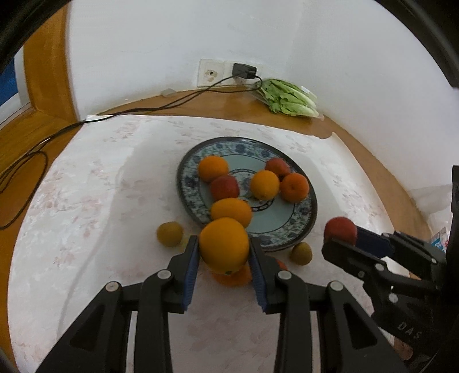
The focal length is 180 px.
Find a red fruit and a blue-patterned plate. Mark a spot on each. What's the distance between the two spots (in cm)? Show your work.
Red fruit: pixel (225, 187), depth ≈ 17.4 cm
Blue-patterned plate: pixel (279, 223), depth ≈ 19.0 cm
Gap across the image ≈ 7.3 cm
Depth gap = 19.0 − 17.4 = 1.6 cm
Total distance = √(gap across the image² + depth gap²) = √(7.3² + 1.6²) = 7.5 cm
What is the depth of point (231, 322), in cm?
12.3
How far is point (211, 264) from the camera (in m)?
0.104
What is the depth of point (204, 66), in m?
0.394
